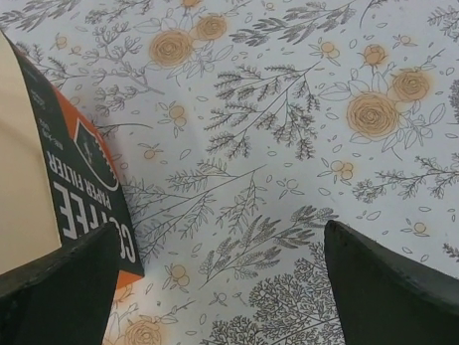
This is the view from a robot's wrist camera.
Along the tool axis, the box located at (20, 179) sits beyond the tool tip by 35 mm.
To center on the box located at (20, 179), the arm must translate left.
